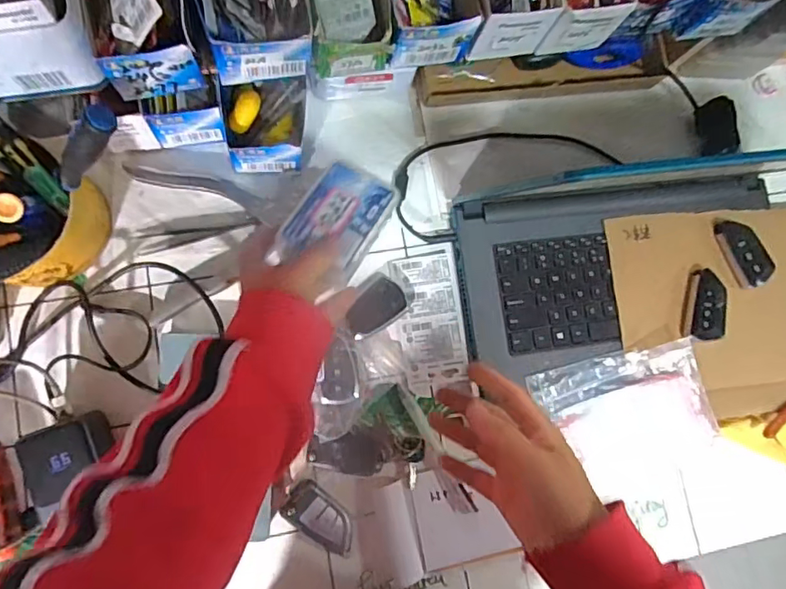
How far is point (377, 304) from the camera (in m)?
0.504
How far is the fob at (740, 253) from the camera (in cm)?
54.8
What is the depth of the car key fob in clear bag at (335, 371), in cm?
49.5
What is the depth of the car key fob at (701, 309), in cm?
53.5
